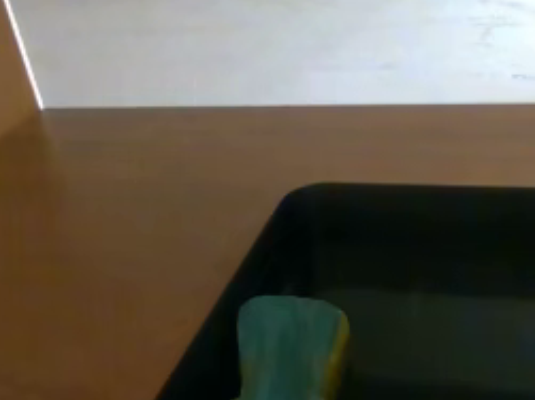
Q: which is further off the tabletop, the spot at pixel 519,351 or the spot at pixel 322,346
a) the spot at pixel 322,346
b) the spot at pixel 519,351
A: a
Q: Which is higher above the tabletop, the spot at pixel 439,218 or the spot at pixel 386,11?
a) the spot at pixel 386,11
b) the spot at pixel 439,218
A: a
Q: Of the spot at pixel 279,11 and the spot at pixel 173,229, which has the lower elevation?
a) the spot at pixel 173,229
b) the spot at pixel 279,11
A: a
